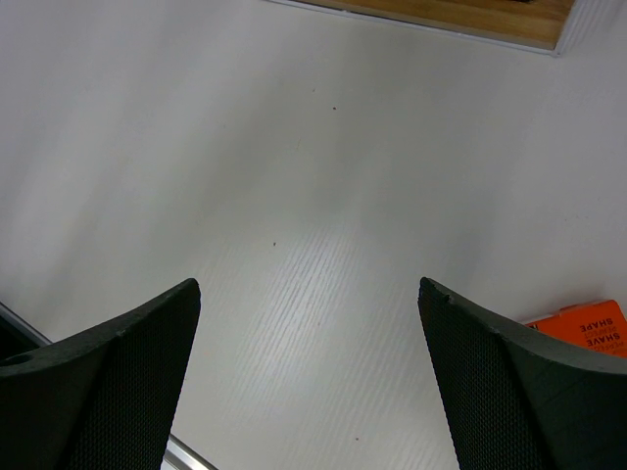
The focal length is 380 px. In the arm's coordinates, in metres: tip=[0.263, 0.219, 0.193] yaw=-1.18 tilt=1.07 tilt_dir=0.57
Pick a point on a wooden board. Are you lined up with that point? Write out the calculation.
Wooden board: at (530, 23)
Going straight down, the gripper lands at: (376, 297)
Offset right in the picture ≈ 0.133 m
Offset up in the picture ≈ 0.210 m
Picture right, in the arm's axes = (cos(yaw), sin(yaw)) = (cos(-1.18), sin(-1.18)) = (0.381, -0.925)
Picture up, in the arm's axes = (-sin(yaw), cos(yaw)) = (0.925, 0.381)
Move = offset right * picture right + offset up * picture up = 0.133 * (0.381, -0.925) + 0.210 * (0.925, 0.381) = (0.245, -0.043) m
New position = tip + move = (0.263, 0.219) + (0.245, -0.043) = (0.508, 0.176) m
Length of the move = sqrt(0.245^2 + (-0.043)^2) = 0.249 m
Lined up (within 0.02 m)? 0.249 >= 0.02, so no
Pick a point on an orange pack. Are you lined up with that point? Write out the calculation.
Orange pack: at (595, 327)
Going straight down, the gripper lands at: (376, 297)
Offset right in the picture ≈ 0.147 m
Offset up in the picture ≈ -0.023 m
Picture right, in the arm's axes = (cos(yaw), sin(yaw)) = (cos(-1.18), sin(-1.18)) = (0.381, -0.925)
Picture up, in the arm's axes = (-sin(yaw), cos(yaw)) = (0.925, 0.381)
Move = offset right * picture right + offset up * picture up = 0.147 * (0.381, -0.925) + (-0.023) * (0.925, 0.381) = (0.035, -0.145) m
New position = tip + move = (0.263, 0.219) + (0.035, -0.145) = (0.298, 0.074) m
Length of the move = sqrt(0.035^2 + (-0.145)^2) = 0.149 m
Lined up (within 0.02 m)? 0.149 >= 0.02, so no
